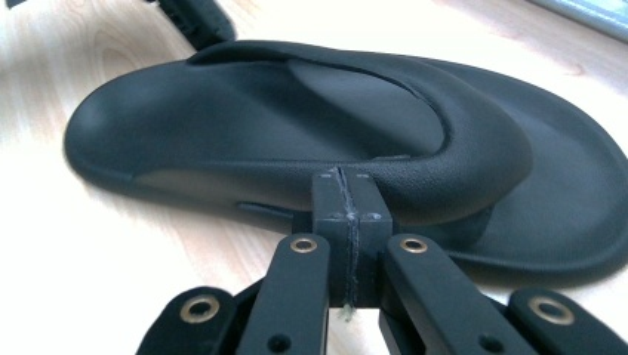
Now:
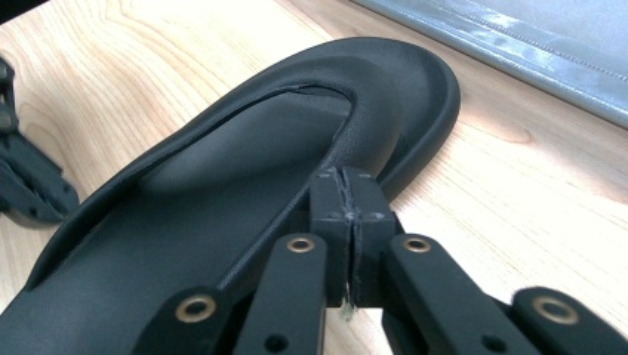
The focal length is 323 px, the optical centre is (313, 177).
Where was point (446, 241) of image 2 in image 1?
hidden
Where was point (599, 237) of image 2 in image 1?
out of view
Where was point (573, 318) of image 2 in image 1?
on the gripper
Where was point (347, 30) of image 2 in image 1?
out of view
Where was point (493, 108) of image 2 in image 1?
[546, 45]
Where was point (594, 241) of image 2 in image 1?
out of view
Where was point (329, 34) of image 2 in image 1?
out of view
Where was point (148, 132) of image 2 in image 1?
hidden
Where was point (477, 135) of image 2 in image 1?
[529, 67]
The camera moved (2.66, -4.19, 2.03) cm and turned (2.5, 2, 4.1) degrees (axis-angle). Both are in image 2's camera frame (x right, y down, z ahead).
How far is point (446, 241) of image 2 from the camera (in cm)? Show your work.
In image 1: hidden, so can't triangulate
Depth ≈ 14.8 cm
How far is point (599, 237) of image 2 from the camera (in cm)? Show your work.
In image 1: out of view, so can't triangulate
Depth ≈ 13.9 cm
